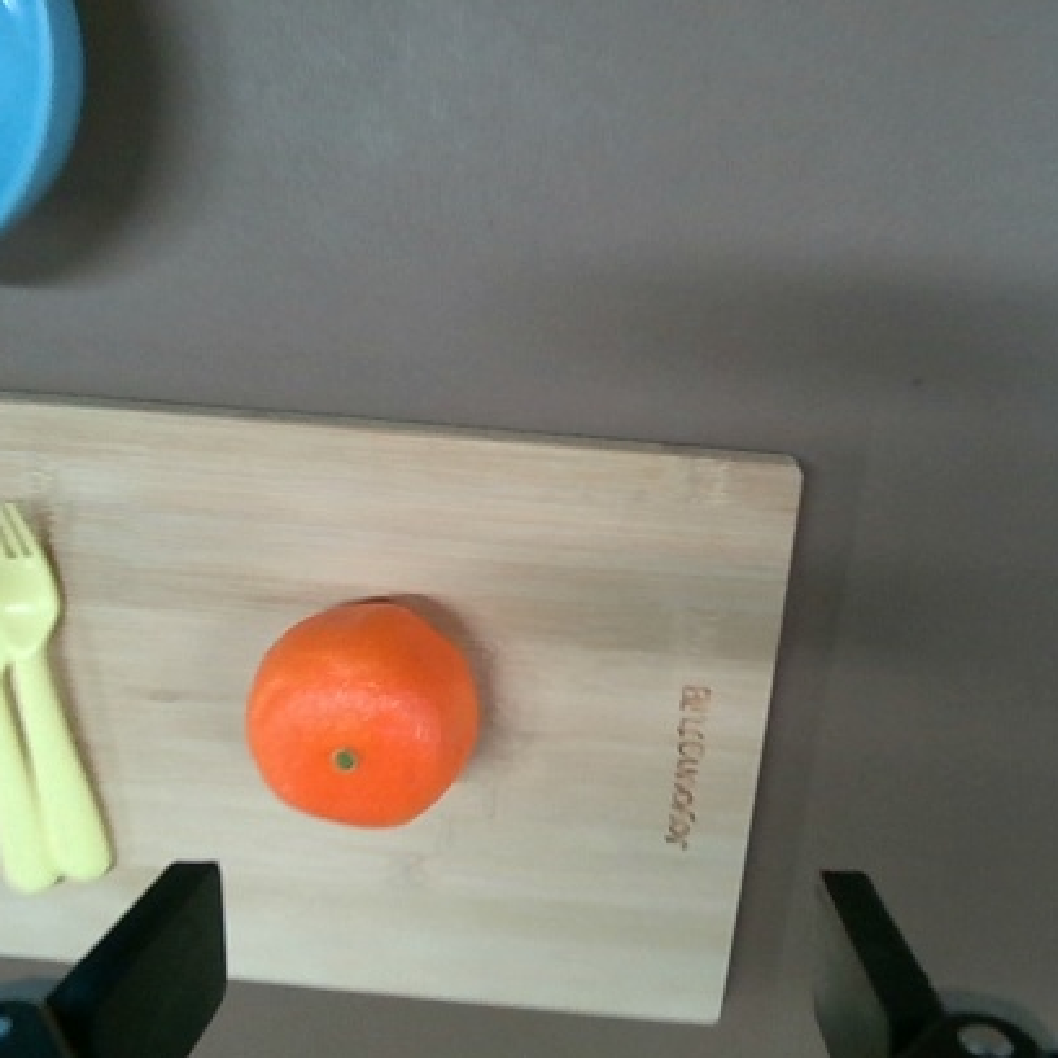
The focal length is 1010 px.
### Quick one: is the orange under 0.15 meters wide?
Yes.

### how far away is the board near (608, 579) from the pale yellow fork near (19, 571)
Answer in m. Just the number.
0.209

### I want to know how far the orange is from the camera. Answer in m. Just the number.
0.311

